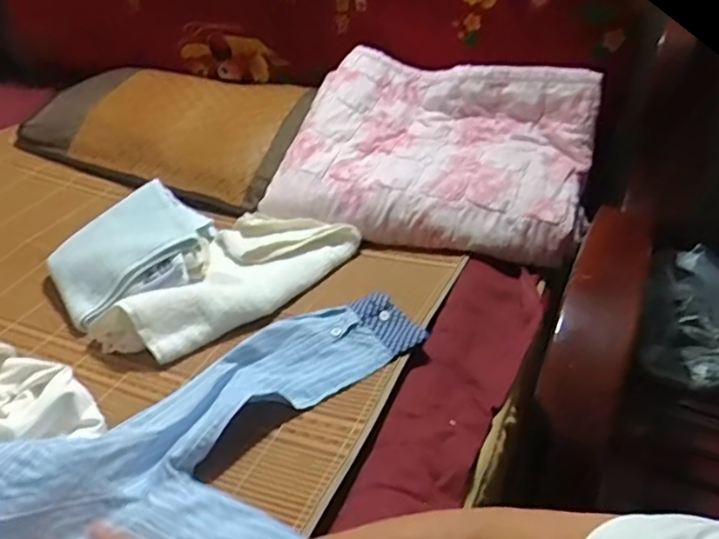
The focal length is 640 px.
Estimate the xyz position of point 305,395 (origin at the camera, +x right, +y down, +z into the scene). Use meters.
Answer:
(-0.055, 0.131, 0.659)

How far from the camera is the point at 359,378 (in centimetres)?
67.4

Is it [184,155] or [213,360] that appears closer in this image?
[213,360]

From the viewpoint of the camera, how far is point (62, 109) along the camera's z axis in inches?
47.24

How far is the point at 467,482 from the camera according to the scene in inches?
23.31

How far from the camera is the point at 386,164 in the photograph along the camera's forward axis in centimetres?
92.6

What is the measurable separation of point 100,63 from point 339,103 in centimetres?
69.2

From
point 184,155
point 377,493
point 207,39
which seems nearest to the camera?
point 377,493

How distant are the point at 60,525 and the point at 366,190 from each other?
555 millimetres

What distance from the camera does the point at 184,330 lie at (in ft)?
2.433

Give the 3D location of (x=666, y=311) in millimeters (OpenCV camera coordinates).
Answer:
(446, 61, 925)

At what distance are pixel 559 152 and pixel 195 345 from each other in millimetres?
585

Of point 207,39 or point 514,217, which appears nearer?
point 514,217

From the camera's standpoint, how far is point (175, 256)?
800 mm

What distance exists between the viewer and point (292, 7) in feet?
3.748

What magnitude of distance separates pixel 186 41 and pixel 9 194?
1.527 ft

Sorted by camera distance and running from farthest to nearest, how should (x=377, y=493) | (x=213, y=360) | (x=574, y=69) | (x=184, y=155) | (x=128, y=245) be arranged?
(x=184, y=155) > (x=574, y=69) > (x=128, y=245) > (x=213, y=360) > (x=377, y=493)

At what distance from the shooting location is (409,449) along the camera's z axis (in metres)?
0.603

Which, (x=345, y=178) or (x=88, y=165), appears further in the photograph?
(x=88, y=165)

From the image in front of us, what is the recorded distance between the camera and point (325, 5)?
1094 mm

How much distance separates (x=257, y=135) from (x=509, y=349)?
0.570 metres

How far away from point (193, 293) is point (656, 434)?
59.6cm

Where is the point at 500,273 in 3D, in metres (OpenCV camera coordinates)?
(0.184, 0.005, 0.829)
